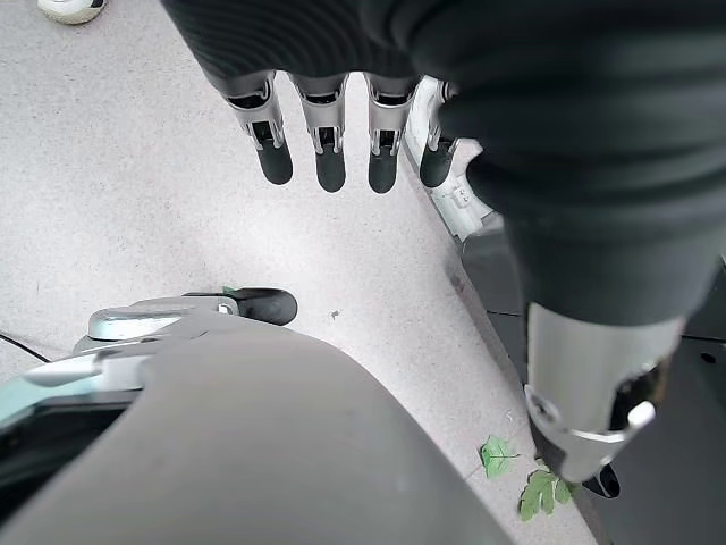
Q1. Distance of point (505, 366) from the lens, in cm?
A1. 73 cm.

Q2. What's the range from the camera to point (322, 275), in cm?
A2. 64 cm.

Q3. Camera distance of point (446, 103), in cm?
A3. 6 cm.

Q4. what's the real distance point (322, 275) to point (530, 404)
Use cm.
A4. 57 cm.

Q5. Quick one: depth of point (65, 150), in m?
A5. 0.54 m.

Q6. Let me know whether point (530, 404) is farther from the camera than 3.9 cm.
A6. Yes.

